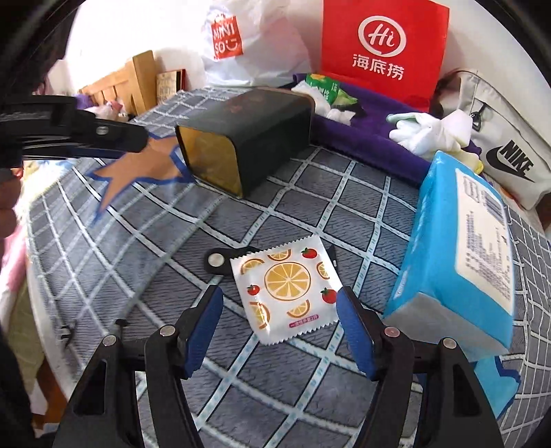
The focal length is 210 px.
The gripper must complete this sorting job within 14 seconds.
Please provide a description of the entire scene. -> A checked grey cloth covers a surface on which a small square item printed with oranges and strawberries lies between two black gripper fingers. A dark box, a blue box with a pale label and a purple container holding white material stand around it. Several bags, including a red one, are visible in the background.
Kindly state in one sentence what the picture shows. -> The picture shows an open black gripper above a checked cloth, with a fruit-printed square item, boxes and bags arranged on and around it.
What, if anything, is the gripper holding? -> The gripper is open and is not holding anything.
Distance from camera to the checked bed cover near column 144, row 261: does it exceed 8cm? Return a boolean. -> True
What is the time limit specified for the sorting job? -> 14 seconds
